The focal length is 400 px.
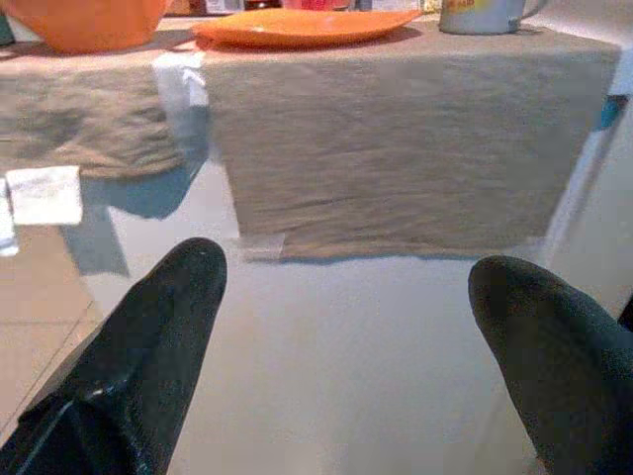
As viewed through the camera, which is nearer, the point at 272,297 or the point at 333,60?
the point at 333,60

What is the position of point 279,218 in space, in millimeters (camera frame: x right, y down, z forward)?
(-42, -18, 395)

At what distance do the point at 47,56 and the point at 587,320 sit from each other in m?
0.424

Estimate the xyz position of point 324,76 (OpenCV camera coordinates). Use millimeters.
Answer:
(2, -123, 308)

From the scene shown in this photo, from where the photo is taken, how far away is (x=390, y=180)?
1.193 ft

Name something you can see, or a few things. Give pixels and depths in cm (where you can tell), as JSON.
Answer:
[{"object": "plate", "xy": [307, 26]}, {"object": "hanging cloth", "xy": [397, 148], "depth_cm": 34.3}]

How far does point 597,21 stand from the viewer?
0.975 ft

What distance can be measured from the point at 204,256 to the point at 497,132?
31.1 centimetres

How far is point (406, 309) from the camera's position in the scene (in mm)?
475

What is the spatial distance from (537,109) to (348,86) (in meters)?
0.154

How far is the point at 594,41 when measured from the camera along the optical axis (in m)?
0.303

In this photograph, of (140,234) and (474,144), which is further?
(140,234)

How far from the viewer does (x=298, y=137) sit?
33.8 cm

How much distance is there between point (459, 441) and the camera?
65.2cm

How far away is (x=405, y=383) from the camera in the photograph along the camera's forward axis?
566 millimetres

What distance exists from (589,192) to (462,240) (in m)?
0.121

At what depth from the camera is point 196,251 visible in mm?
92

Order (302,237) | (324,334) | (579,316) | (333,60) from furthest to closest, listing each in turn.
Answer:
(324,334)
(302,237)
(333,60)
(579,316)
